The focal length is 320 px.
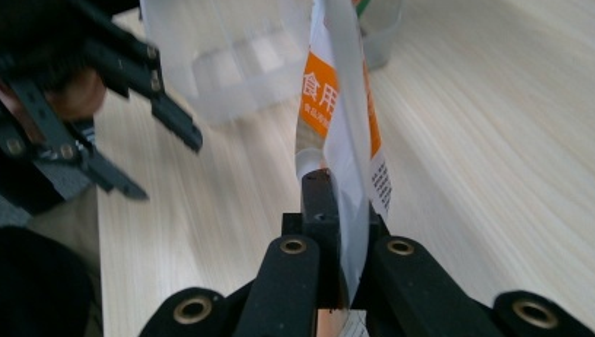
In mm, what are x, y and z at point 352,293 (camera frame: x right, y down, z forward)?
(13, 30, 75)

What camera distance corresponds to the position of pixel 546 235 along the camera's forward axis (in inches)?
9.19

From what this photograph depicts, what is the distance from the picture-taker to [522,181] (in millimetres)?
257

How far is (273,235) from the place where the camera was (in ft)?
0.86

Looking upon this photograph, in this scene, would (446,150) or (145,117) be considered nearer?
(446,150)

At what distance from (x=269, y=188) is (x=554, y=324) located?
245 millimetres

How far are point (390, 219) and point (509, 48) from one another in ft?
0.79

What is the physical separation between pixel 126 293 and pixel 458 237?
0.27 meters

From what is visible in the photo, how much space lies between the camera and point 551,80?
307 millimetres

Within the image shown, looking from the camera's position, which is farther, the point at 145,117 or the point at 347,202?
the point at 145,117

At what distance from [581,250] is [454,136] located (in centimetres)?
12.3

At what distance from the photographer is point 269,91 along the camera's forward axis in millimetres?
312

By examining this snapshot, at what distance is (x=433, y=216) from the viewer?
25.3 cm

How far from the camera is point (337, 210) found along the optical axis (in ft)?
0.27

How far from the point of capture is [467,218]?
9.76 inches

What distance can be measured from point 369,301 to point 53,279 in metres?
0.39

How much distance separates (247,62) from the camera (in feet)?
1.25

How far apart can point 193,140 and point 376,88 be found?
0.688 feet

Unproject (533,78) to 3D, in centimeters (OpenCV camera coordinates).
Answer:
(23.2, -8.9, 31.2)

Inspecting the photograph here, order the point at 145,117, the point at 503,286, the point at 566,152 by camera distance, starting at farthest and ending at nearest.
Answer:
the point at 145,117 > the point at 566,152 > the point at 503,286

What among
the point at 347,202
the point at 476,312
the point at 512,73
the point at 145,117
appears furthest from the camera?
the point at 145,117

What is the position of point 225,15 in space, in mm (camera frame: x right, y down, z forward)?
(-84, -178, 368)

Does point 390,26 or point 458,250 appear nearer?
point 458,250
